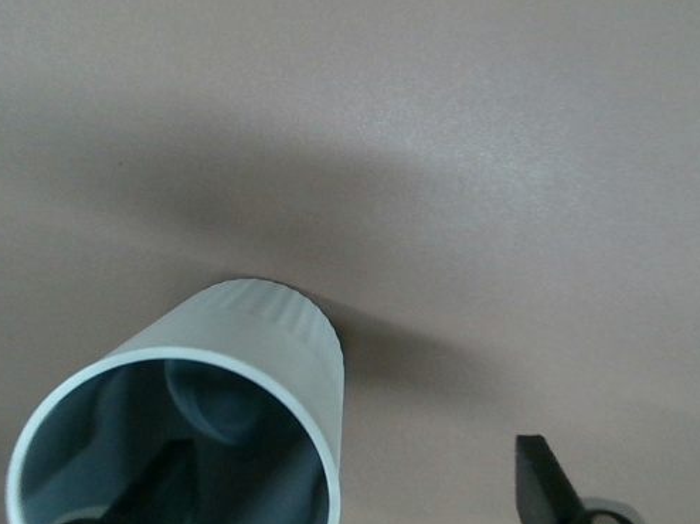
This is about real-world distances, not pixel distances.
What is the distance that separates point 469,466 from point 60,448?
0.515 feet

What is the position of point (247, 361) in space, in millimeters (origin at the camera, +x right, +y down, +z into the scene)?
(-26, 25, 143)

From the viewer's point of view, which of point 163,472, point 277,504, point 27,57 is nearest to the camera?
point 163,472

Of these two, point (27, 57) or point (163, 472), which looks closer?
point (163, 472)

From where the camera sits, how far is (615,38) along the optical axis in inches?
7.89

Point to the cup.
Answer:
(241, 376)

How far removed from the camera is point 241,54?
0.208 meters

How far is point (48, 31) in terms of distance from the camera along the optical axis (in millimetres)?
210

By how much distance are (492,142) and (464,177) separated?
18mm

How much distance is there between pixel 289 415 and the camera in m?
0.225

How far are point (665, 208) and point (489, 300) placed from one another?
0.264 ft

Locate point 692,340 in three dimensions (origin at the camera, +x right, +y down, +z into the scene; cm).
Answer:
(14.5, 3.3, 22.1)

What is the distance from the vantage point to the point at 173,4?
0.676 feet

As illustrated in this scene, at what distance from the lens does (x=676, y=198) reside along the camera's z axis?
21.0 centimetres

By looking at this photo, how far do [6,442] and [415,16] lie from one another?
0.793 feet

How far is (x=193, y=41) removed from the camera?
8.20 inches

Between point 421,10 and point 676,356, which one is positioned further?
point 676,356

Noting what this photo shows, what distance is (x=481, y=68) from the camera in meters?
0.205
